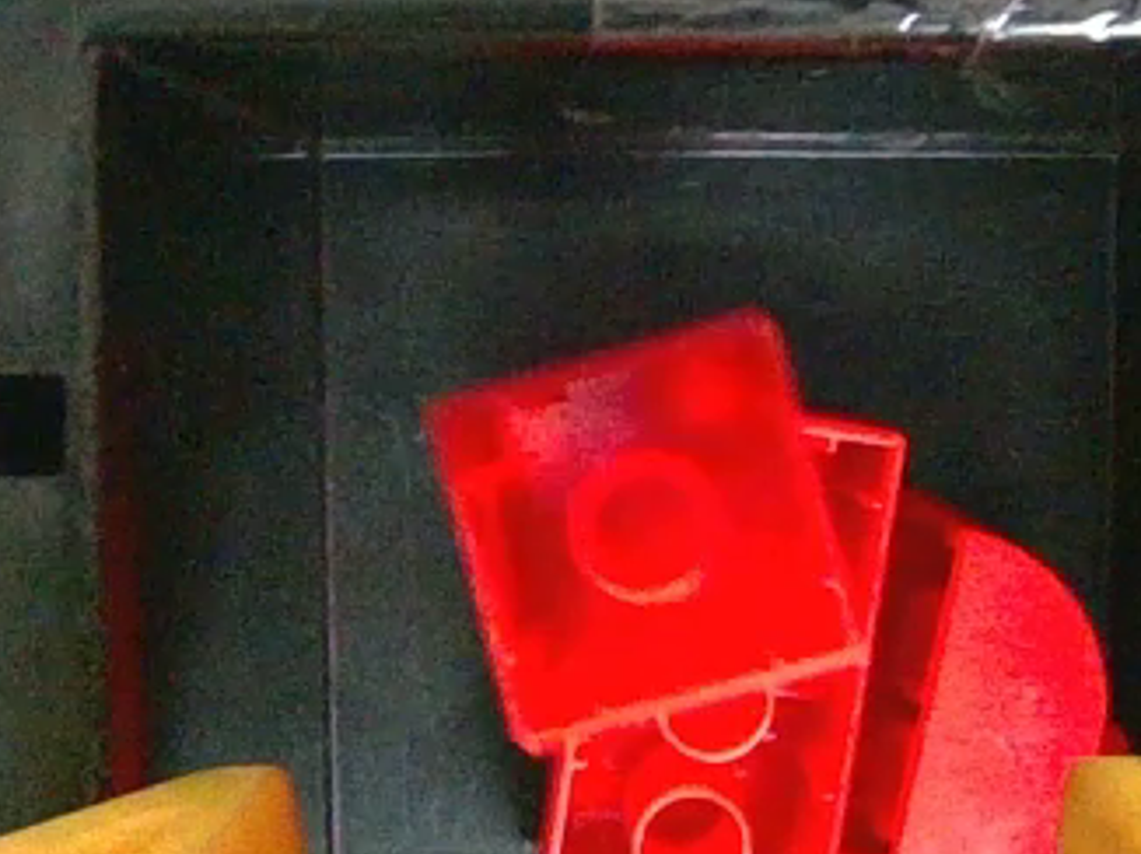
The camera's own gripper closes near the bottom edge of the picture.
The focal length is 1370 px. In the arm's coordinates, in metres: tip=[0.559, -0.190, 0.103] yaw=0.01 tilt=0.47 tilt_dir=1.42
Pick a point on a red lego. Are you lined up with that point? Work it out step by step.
Red lego: at (645, 537)
Where the gripper would land: (647, 680)
Gap right in the image ≈ 0.000 m
Gap up in the image ≈ 0.014 m
Image right, in the arm's axes = (cos(yaw), sin(yaw)) = (cos(0.01), sin(0.01)) = (1.000, 0.010)
Image up, in the arm's axes = (-sin(yaw), cos(yaw)) = (-0.010, 1.000)
Move = gap right × image right + gap up × image up = 0.000 × (1.000, 0.010) + 0.014 × (-0.010, 1.000) = (0.000, 0.014) m
New position = tip + move = (0.559, -0.190) + (0.000, 0.014) = (0.559, -0.176) m
Length of the move = √(0.000² + 0.014²) = 0.014 m
Lined up (within 0.02 m)? 0.014 < 0.02, so yes
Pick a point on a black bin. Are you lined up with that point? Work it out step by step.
Black bin: at (19, 257)
Where the gripper would land: (647, 680)
Gap right in the image ≈ -0.043 m
Gap up in the image ≈ 0.039 m
Image right, in the arm's axes = (cos(yaw), sin(yaw)) = (cos(0.01), sin(0.01)) = (1.000, 0.010)
Image up, in the arm's axes = (-sin(yaw), cos(yaw)) = (-0.010, 1.000)
Move = gap right × image right + gap up × image up = -0.043 × (1.000, 0.010) + 0.039 × (-0.010, 1.000) = (-0.043, 0.039) m
New position = tip + move = (0.559, -0.190) + (-0.043, 0.039) = (0.516, -0.151) m
Length of the move = √((-0.043)² + 0.039²) = 0.058 m
Lined up (within 0.02 m)? 0.058 ≥ 0.02, so no
